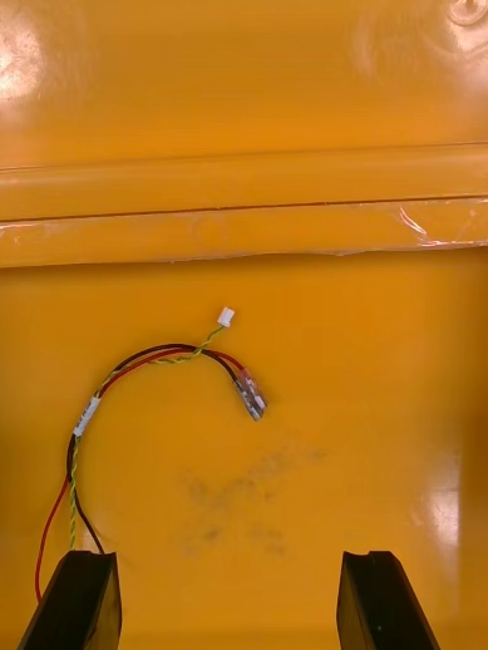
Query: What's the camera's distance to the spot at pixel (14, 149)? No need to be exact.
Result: 216 mm
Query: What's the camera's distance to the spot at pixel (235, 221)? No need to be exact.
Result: 162 mm
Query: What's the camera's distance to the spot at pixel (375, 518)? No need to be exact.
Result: 269 mm
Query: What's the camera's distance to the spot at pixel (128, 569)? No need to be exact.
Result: 276 mm
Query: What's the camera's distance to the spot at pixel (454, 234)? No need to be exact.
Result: 164 mm
